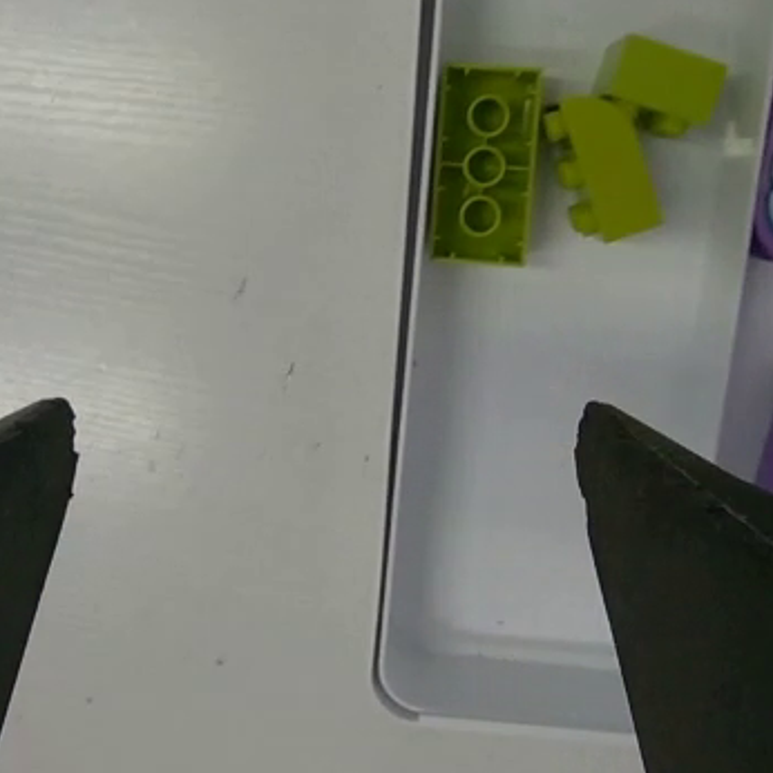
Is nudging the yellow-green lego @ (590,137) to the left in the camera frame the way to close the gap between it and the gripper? Yes
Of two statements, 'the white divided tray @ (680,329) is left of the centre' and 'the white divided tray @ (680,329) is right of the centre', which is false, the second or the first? The first
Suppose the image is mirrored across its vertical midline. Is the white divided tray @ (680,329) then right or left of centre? Left
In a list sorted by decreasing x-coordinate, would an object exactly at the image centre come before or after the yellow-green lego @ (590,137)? After
